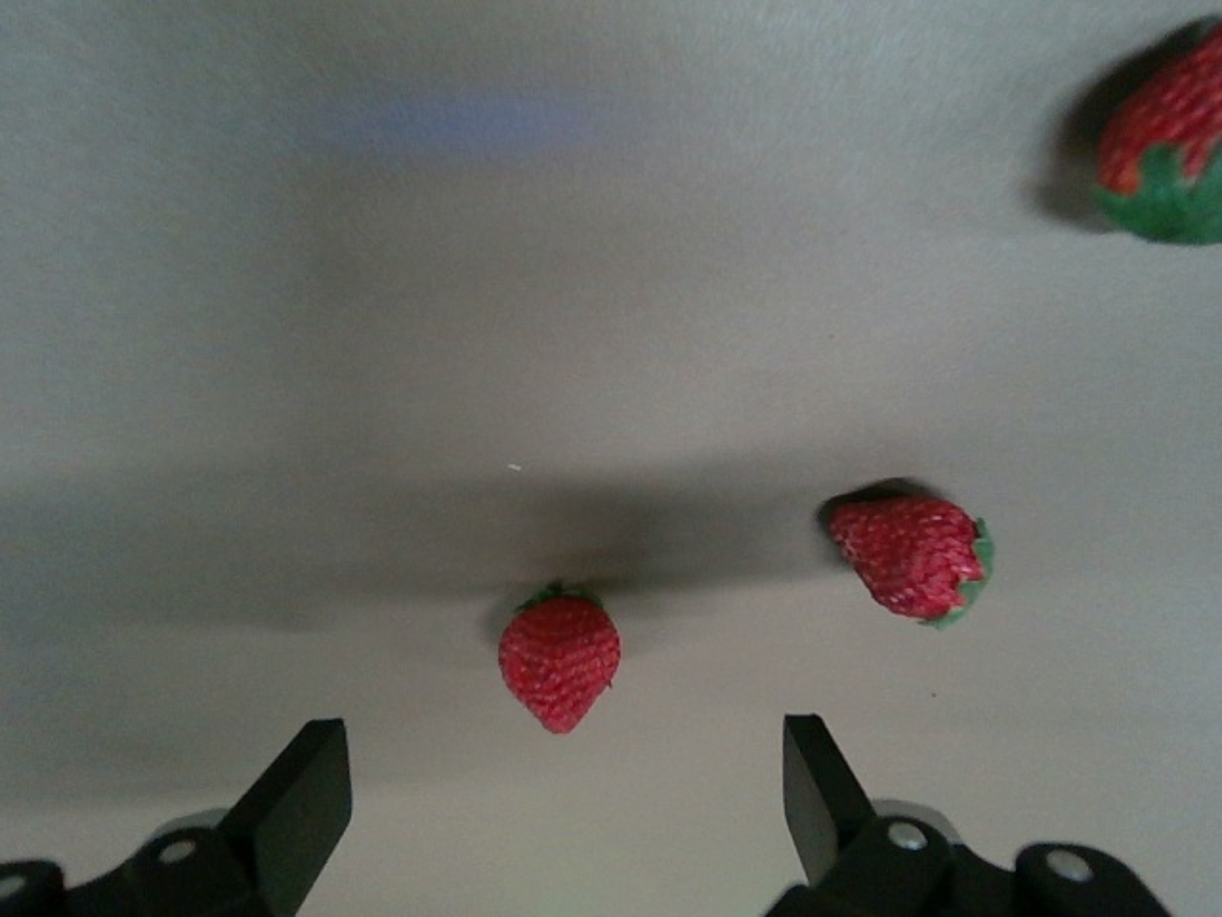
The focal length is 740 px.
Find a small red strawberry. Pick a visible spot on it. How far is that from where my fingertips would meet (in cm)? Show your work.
Where the fingertips would meet: at (567, 730), depth ≈ 16.4 cm
Small red strawberry: at (562, 640), depth ≈ 18.7 cm
Ahead = object depth - fingertip depth = 18.7 - 16.4 = 2.3 cm
Right of the fingertips ≈ -0.3 cm
Down from the fingertips ≈ -1.4 cm
Total distance = √(ahead² + right² + down²) = √(2.3² + (-0.3)² + (-1.4)²) = 2.7 cm
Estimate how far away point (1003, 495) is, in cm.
18.8
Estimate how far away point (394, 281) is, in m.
0.153
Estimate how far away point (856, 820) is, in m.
0.112
